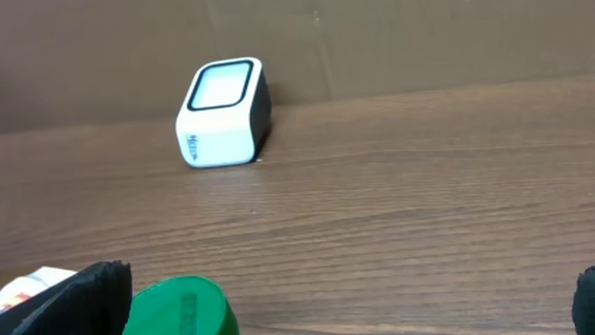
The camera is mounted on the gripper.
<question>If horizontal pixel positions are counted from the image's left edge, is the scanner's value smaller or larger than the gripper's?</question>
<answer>Smaller</answer>
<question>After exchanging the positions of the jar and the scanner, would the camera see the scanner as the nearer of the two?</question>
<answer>Yes</answer>
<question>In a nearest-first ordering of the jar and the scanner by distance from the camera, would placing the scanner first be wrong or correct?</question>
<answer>Wrong</answer>
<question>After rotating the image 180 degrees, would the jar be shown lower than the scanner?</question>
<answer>No</answer>
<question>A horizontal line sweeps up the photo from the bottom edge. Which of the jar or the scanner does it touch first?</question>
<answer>The jar</answer>
